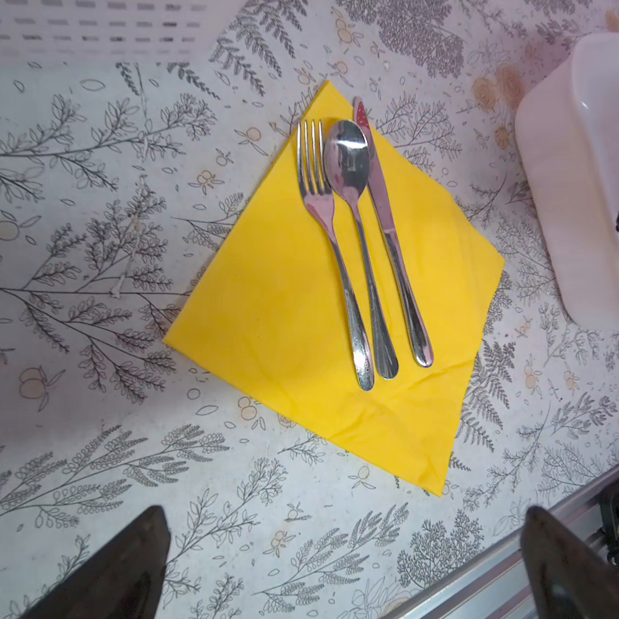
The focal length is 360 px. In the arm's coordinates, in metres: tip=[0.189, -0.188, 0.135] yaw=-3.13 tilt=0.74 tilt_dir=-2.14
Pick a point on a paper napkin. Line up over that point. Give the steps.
Paper napkin: pixel (281, 317)
Where the gripper would land: (243, 443)
Error right in the picture ~ 0.019 m
Error up in the picture ~ 0.069 m
Picture right, in the arm's axes = (cos(yaw), sin(yaw)) = (cos(-3.13), sin(-3.13)) = (-1.000, -0.012)
Picture up, in the arm's axes = (-sin(yaw), cos(yaw)) = (0.012, -1.000)
Move = error right * picture right + error up * picture up = 0.019 * (-1.000, -0.012) + 0.069 * (0.012, -1.000) = (-0.018, -0.069) m
New position = tip + move = (0.189, -0.188) + (-0.018, -0.069) = (0.171, -0.257) m
Distance to move = sqrt((-0.018)**2 + (-0.069)**2) = 0.071 m
Lined up to begin with (within 0.02 m)? 0.071 >= 0.02, so no
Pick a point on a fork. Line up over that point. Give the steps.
Fork: pixel (319, 197)
Where the gripper would land: (243, 443)
Error right in the picture ~ 0.043 m
Error up in the picture ~ 0.145 m
Picture right, in the arm's axes = (cos(yaw), sin(yaw)) = (cos(-3.13), sin(-3.13)) = (-1.000, -0.012)
Picture up, in the arm's axes = (-sin(yaw), cos(yaw)) = (0.012, -1.000)
Move = error right * picture right + error up * picture up = 0.043 * (-1.000, -0.012) + 0.145 * (0.012, -1.000) = (-0.041, -0.146) m
New position = tip + move = (0.189, -0.188) + (-0.041, -0.146) = (0.148, -0.334) m
Distance to move = sqrt((-0.041)**2 + (-0.146)**2) = 0.152 m
Lined up to begin with (within 0.02 m)? 0.152 >= 0.02, so no
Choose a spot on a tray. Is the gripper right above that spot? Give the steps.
Tray: pixel (550, 177)
Where the gripper would land: (243, 443)
Error right in the picture ~ 0.242 m
Error up in the picture ~ 0.191 m
Picture right, in the arm's axes = (cos(yaw), sin(yaw)) = (cos(-3.13), sin(-3.13)) = (-1.000, -0.012)
Picture up, in the arm's axes = (-sin(yaw), cos(yaw)) = (0.012, -1.000)
Move = error right * picture right + error up * picture up = 0.242 * (-1.000, -0.012) + 0.191 * (0.012, -1.000) = (-0.240, -0.194) m
New position = tip + move = (0.189, -0.188) + (-0.240, -0.194) = (-0.051, -0.382) m
Distance to move = sqrt((-0.240)**2 + (-0.194)**2) = 0.309 m
Lined up (within 0.02 m)? 0.309 >= 0.02, so no
